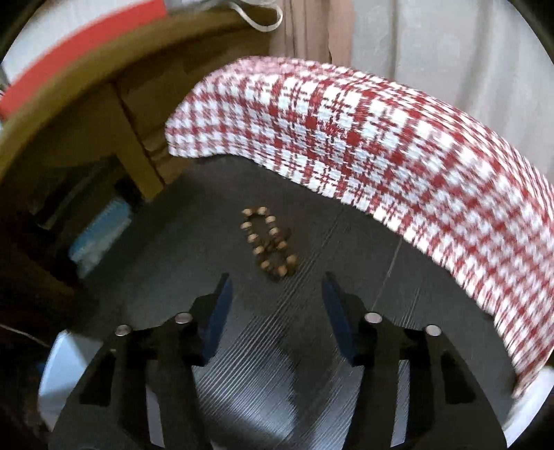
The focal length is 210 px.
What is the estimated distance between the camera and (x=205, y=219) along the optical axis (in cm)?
23.5

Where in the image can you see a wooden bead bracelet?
[269, 243]

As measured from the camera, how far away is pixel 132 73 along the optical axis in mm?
212

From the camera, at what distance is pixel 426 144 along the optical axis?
0.431 feet

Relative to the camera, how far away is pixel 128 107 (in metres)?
0.247

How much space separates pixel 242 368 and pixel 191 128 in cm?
29.1

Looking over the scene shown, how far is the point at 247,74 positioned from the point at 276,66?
0.041 m

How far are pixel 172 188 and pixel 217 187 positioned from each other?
2.80 inches

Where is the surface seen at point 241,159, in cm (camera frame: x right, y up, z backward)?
(-5.0, 9.2, -29.1)

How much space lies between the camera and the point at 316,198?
9.51 inches

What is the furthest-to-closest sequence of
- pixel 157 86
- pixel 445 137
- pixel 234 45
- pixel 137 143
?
1. pixel 234 45
2. pixel 137 143
3. pixel 157 86
4. pixel 445 137

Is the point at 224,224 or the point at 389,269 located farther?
the point at 224,224

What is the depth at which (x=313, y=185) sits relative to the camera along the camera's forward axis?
0.246m

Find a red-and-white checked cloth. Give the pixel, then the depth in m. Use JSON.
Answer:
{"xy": [381, 145], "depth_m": 0.159}

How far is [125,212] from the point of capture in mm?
371

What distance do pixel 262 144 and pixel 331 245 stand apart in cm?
14.6

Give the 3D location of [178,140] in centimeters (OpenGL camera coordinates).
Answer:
(-14.4, 12.4, -27.4)

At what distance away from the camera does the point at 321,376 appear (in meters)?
0.138

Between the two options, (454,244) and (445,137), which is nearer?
(445,137)
